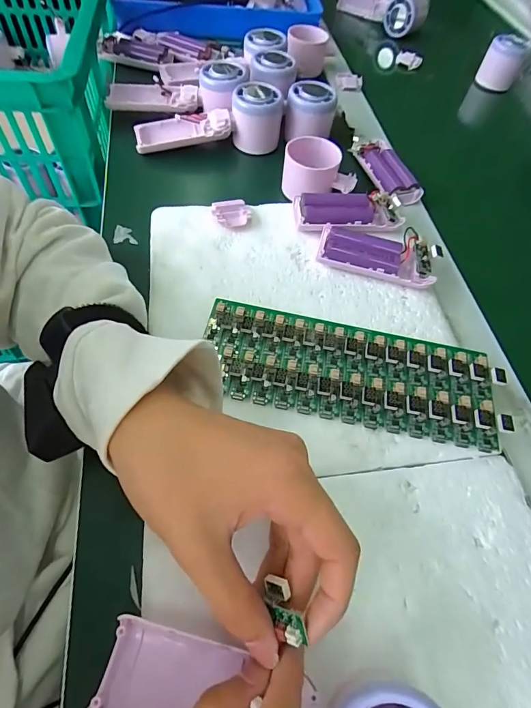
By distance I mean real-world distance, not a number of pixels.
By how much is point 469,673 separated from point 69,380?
267 mm

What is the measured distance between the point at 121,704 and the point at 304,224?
35.4 cm

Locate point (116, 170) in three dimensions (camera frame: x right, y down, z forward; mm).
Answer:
(-196, -240, 505)

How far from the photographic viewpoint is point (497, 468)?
0.868 ft

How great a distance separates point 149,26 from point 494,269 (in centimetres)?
65.8

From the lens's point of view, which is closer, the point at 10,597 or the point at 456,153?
the point at 10,597

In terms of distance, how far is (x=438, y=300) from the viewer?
344 millimetres

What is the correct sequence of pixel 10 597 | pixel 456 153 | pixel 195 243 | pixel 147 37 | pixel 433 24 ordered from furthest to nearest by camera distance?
pixel 433 24, pixel 456 153, pixel 147 37, pixel 195 243, pixel 10 597

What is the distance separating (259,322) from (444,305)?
0.173 meters

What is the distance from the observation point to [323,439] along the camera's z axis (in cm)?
26.8

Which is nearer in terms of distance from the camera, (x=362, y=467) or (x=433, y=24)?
(x=362, y=467)

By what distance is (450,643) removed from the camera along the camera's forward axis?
21.2 cm

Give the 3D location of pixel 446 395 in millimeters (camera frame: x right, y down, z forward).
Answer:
(130, 30, 278)

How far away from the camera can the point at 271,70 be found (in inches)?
17.80

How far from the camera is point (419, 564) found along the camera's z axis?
232 millimetres

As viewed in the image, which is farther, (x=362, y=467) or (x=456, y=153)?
(x=456, y=153)

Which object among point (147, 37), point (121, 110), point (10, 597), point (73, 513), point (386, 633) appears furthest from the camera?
point (147, 37)

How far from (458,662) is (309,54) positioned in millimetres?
672

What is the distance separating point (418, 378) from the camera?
29.1 centimetres

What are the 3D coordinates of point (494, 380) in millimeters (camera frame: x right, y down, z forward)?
(170, 20, 287)

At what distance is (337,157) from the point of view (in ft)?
1.259

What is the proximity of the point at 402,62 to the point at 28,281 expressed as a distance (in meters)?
0.662

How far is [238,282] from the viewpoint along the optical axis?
0.332 meters
